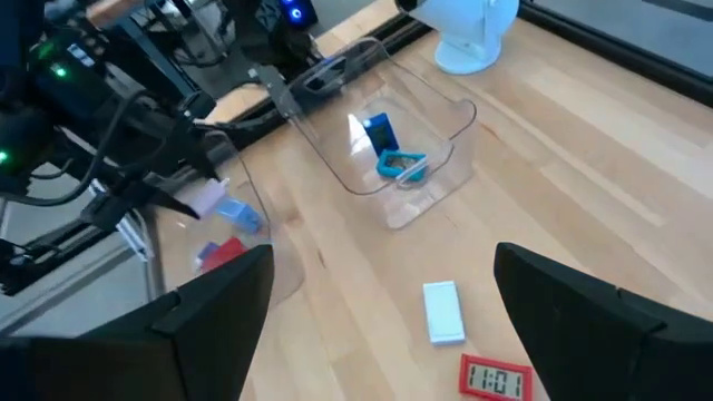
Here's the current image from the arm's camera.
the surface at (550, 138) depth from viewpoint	0.46 m
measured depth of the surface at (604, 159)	0.42 m
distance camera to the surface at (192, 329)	0.06 m
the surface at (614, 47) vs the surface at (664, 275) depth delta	0.15 m
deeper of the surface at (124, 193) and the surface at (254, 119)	the surface at (254, 119)
